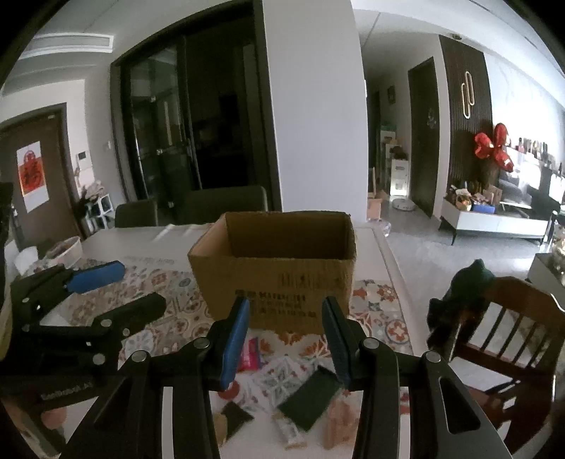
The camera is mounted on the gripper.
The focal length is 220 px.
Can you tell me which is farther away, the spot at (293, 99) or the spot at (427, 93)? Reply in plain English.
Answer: the spot at (427, 93)
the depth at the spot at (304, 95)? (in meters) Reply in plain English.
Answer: Approximately 1.11 meters.
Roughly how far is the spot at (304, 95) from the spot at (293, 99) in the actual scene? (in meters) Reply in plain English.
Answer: Somewhere around 0.07 meters.
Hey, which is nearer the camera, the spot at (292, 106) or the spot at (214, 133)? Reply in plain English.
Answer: The nearer one is the spot at (292, 106).
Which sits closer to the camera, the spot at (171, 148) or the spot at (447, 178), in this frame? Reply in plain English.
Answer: That would be the spot at (171, 148).
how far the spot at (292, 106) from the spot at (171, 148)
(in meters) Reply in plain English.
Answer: It comes to 1.07 meters.
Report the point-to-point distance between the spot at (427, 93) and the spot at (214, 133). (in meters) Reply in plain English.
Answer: I'd say 2.62 meters.
